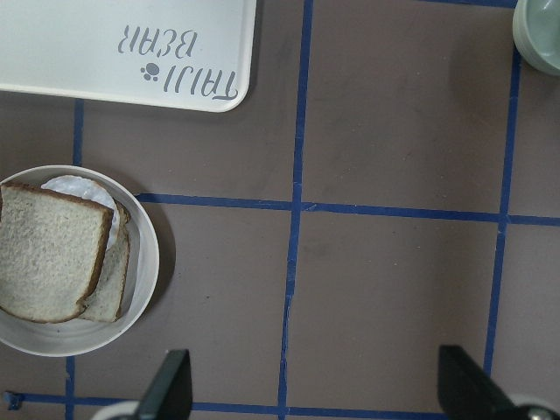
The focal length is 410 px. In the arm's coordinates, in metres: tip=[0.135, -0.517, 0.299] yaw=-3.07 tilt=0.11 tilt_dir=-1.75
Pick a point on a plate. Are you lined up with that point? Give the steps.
Plate: at (73, 337)
Where the gripper would land: (286, 260)
Error right in the image ≈ -0.242 m
Error up in the image ≈ -0.080 m
Image right, in the arm's axes = (cos(yaw), sin(yaw)) = (cos(-3.07), sin(-3.07)) = (-0.997, -0.072)
Image up, in the arm's axes = (-sin(yaw), cos(yaw)) = (0.072, -0.997)
Move = error right × image right + error up × image up = -0.242 × (-0.997, -0.072) + (-0.080) × (0.072, -0.997) = (0.236, 0.097) m
Target = tip + move = (0.135, -0.517) + (0.236, 0.097) = (0.371, -0.420) m
Distance to move = √(0.236² + 0.097²) = 0.255 m
Lined up (within 0.02 m)? 0.255 ≥ 0.02, so no
